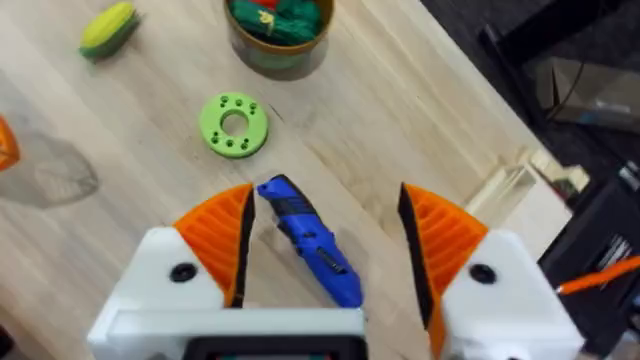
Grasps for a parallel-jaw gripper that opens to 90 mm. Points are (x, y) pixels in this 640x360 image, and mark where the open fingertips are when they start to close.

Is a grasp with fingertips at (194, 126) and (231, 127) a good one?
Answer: Yes

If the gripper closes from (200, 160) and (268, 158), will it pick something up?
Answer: No

